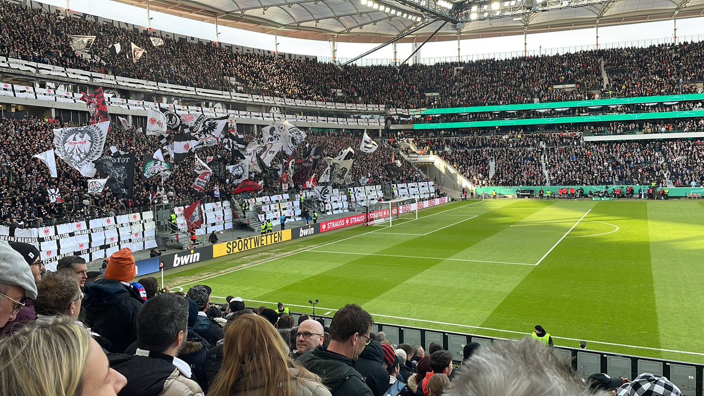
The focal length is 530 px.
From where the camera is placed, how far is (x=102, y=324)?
5.57 m

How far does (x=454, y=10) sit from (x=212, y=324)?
5084 centimetres

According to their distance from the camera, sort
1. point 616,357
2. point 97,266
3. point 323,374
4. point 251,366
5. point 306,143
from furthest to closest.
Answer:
point 306,143, point 97,266, point 616,357, point 323,374, point 251,366

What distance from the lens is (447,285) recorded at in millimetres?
22109

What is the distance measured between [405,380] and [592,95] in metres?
75.3

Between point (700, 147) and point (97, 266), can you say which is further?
point (700, 147)

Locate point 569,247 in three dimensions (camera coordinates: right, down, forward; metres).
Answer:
(12.25, 2.81, 29.73)

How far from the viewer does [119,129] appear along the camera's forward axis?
134 feet

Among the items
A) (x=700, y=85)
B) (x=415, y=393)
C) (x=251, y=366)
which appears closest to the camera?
(x=251, y=366)

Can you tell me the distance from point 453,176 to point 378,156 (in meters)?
11.1

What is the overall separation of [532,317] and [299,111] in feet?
189

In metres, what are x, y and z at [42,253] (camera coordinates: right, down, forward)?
(-13.48, 2.40, 22.98)

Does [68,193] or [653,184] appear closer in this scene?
[68,193]

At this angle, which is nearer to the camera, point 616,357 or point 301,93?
point 616,357

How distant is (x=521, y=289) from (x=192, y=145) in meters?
20.7

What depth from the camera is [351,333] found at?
4.59 meters

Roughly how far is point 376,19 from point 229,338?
70042 millimetres

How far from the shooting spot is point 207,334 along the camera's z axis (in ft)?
22.7

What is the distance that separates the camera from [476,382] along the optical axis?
1.41m

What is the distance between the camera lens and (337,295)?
68.6ft

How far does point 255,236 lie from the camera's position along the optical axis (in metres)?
32.8

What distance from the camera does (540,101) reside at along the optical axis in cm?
7581

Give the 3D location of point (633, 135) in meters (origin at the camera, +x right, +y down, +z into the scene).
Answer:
(36.17, -8.05, 67.69)
